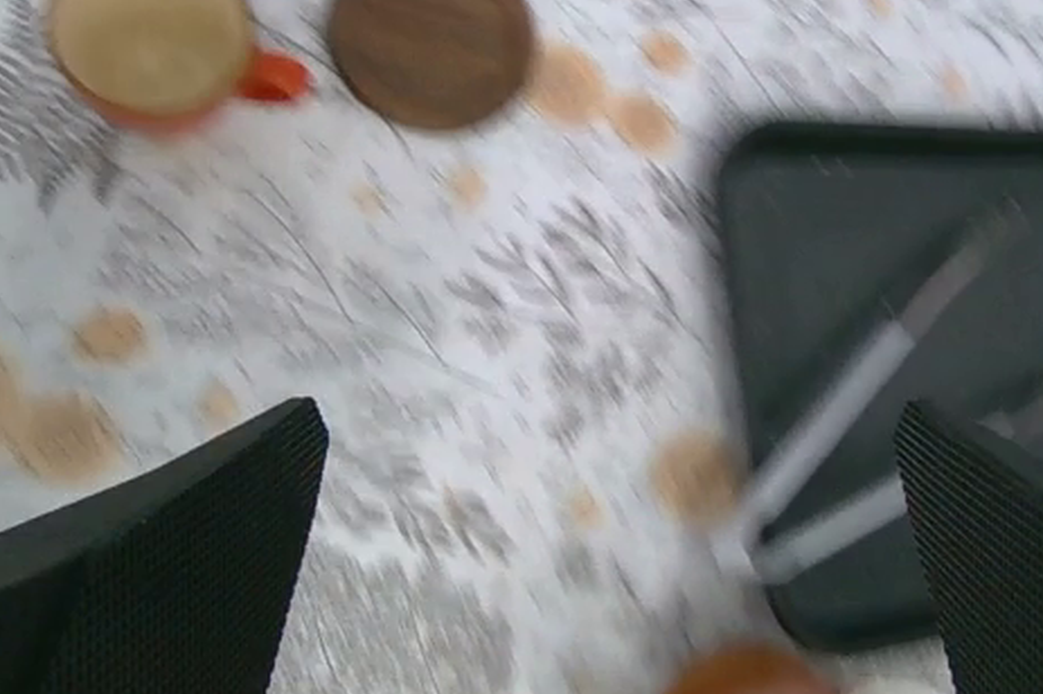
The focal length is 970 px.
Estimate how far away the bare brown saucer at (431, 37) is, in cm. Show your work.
True size ≈ 8.8 cm
Opposite edges: (330, 10), (535, 61)
Size in pixels = √((535 − 330)² + (61 − 10)²) = 211 px
Distance from the camera = focal length × true size ÷ size in pixels = 970 × 8.8 ÷ 211 = 40.5 cm
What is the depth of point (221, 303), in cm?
36.3
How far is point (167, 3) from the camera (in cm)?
32.7
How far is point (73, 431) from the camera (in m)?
0.336
